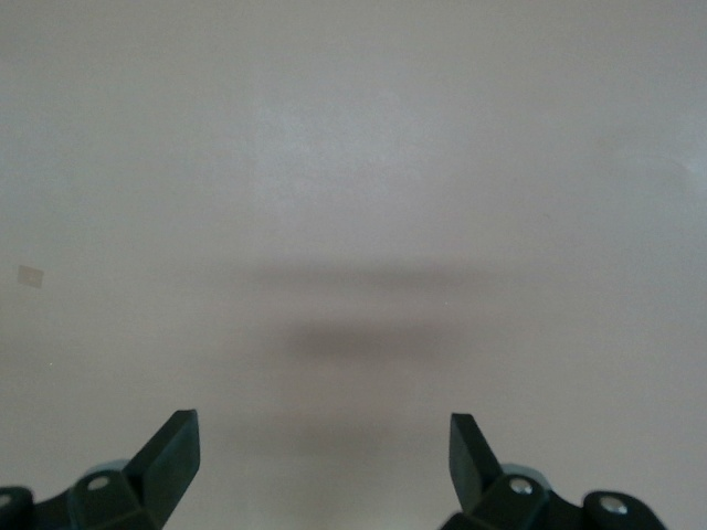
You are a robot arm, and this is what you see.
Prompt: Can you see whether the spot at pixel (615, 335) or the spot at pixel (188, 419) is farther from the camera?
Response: the spot at pixel (615, 335)

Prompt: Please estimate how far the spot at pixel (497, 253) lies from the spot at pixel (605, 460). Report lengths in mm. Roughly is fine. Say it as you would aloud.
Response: three hundred thirty-seven millimetres

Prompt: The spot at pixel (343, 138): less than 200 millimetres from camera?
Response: no

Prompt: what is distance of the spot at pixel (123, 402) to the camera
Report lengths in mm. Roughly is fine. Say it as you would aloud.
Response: five hundred fifty-nine millimetres

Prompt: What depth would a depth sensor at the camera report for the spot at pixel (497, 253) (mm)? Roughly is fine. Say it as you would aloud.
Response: five hundred forty-four millimetres

